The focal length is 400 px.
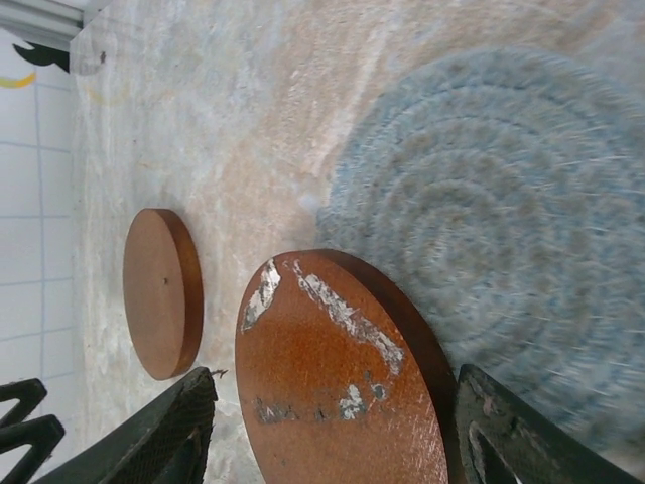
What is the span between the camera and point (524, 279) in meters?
0.091

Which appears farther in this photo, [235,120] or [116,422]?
[116,422]

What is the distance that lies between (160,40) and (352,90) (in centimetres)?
18.6

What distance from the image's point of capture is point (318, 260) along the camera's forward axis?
0.121 metres

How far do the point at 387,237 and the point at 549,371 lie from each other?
0.178 ft

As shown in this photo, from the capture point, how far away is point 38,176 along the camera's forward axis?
0.491 metres

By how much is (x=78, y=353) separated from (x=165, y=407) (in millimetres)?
491

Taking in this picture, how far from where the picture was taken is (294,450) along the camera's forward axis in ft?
0.428

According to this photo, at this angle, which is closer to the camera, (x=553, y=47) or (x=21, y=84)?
(x=553, y=47)

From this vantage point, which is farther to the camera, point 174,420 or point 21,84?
point 21,84

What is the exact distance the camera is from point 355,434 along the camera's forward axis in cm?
10.8

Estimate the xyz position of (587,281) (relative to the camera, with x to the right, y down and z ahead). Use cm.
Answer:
(5.5, 0.8, 8.2)

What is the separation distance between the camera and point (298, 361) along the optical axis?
0.129 metres

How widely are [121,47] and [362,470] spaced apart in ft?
1.147

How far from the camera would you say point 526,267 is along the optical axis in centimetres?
9.1

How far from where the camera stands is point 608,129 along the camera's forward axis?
0.259 ft

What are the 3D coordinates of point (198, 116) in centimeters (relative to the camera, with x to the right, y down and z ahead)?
(-7.2, -7.1, 22.1)

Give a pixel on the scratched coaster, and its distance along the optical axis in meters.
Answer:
[333, 372], 0.116 meters
